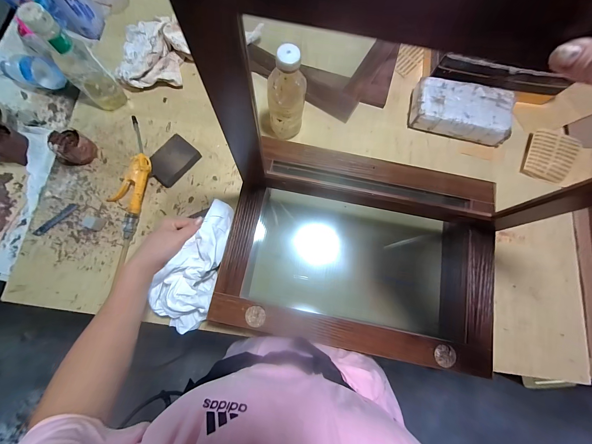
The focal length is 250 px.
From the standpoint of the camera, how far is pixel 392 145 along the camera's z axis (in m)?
0.594

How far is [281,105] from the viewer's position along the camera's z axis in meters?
0.460

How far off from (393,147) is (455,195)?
0.599ft

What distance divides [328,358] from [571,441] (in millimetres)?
1924

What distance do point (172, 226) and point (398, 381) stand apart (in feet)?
4.232

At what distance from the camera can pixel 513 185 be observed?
59.3cm

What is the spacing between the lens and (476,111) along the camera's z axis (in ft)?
1.817

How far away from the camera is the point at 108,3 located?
0.671 meters

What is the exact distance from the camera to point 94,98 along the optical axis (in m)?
0.561

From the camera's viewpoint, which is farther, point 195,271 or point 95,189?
point 95,189

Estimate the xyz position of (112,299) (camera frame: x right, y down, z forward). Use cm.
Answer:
(-26.8, 11.4, 36.5)

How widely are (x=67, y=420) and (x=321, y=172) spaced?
0.483 metres

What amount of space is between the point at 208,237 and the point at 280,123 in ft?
0.892

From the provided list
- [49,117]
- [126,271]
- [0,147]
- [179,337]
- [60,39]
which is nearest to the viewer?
[126,271]

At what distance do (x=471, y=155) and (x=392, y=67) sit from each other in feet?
0.949

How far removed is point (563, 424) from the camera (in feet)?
4.280

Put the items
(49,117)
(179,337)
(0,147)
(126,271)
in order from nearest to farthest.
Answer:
(126,271), (0,147), (49,117), (179,337)

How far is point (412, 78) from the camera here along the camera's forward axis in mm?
645

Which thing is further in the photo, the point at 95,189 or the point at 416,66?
the point at 416,66

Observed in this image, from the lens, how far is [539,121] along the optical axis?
578 mm

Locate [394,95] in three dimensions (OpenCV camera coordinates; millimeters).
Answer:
(240, -308, 612)

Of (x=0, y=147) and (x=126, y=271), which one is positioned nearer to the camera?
(x=126, y=271)

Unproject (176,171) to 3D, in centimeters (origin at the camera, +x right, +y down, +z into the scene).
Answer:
(-25.8, -10.9, 54.3)
